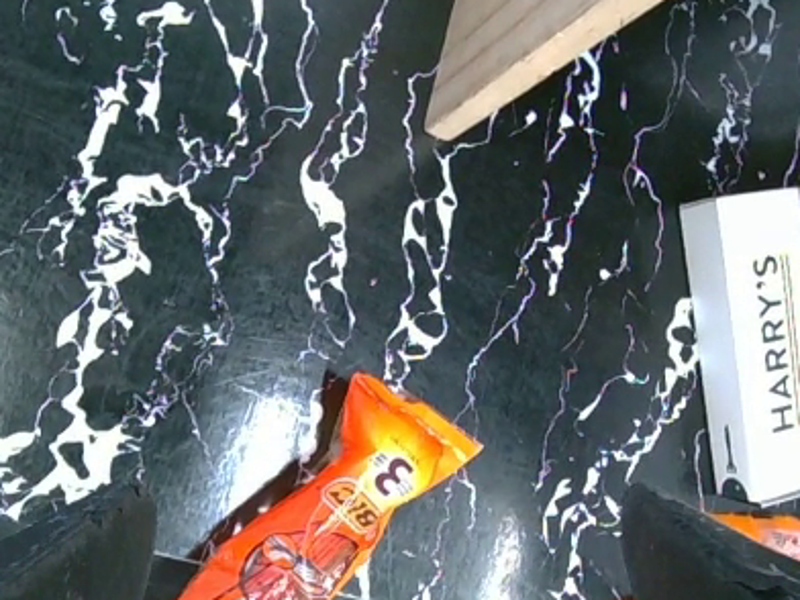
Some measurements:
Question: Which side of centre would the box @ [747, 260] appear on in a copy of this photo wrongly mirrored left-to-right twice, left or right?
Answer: Right.

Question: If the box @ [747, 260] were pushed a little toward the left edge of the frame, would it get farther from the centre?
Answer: No.

